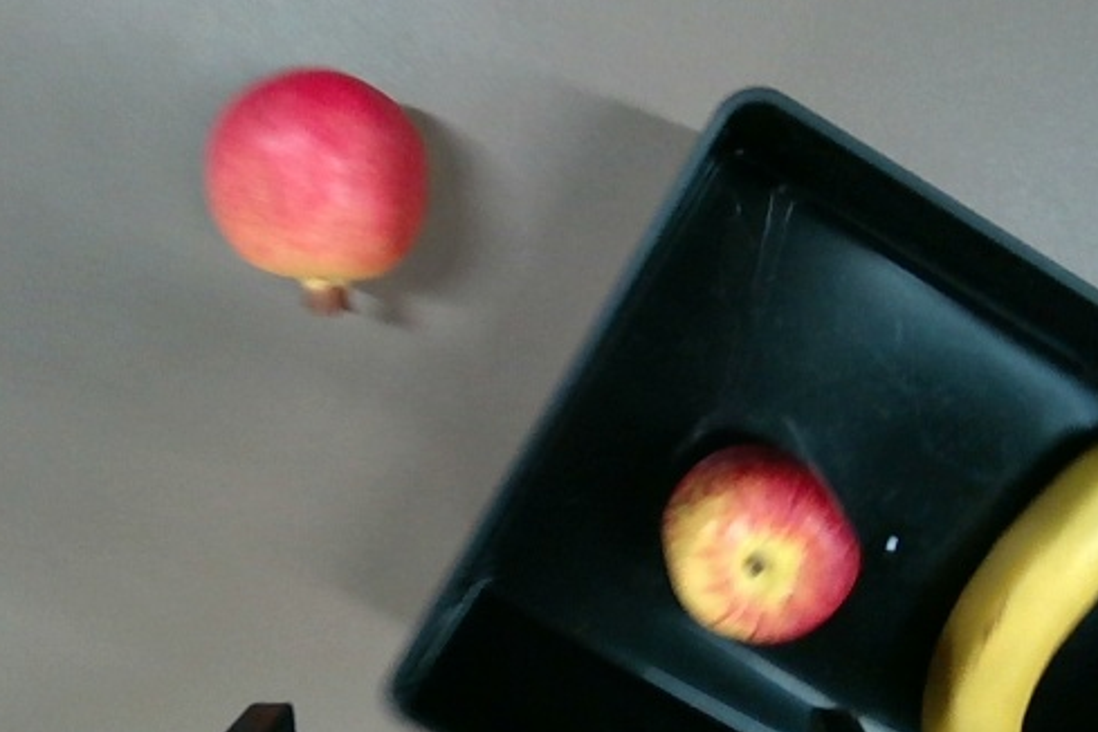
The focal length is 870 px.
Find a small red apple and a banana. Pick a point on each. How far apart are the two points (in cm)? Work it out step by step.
Small red apple: at (762, 544), depth: about 31.3 cm
Banana: at (1090, 522), depth: about 33.3 cm
Offset in the image plane: about 13.0 cm
Depth offset = 33.3 - 31.3 = 2.0 cm
Distance = sqrt(offset in the image plane^2 + depth offset^2) = sqrt(13.0^2 + 2.0^2) = 13.2 cm
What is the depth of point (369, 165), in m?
0.294
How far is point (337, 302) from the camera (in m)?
0.333
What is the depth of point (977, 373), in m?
0.360
